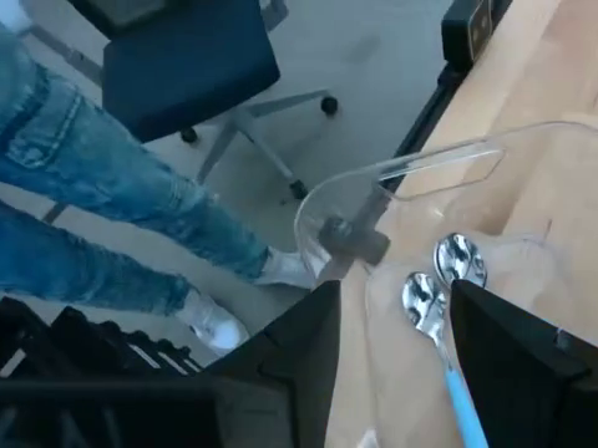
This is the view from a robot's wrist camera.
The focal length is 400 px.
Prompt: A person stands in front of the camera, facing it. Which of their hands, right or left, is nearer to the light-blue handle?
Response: left

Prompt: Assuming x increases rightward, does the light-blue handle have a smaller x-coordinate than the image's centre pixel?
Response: no

